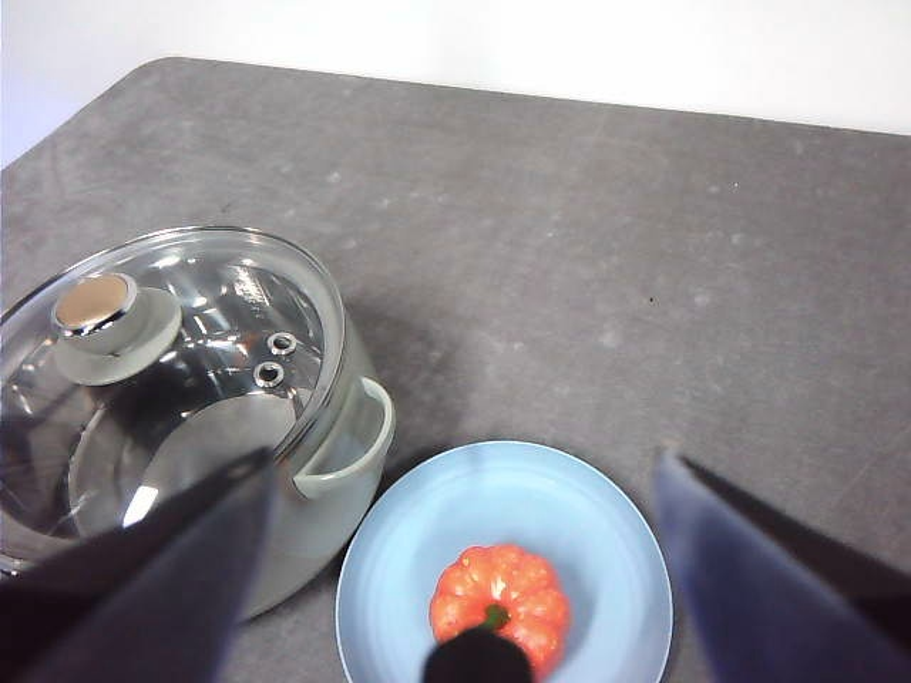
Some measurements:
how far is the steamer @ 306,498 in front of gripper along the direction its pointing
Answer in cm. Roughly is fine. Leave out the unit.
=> 18
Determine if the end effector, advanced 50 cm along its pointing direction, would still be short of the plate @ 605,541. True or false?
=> false
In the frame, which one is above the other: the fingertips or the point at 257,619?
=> the fingertips
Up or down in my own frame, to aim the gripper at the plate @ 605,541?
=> down
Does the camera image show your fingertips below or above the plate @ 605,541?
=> above
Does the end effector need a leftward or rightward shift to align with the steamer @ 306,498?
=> left
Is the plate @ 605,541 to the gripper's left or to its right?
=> right
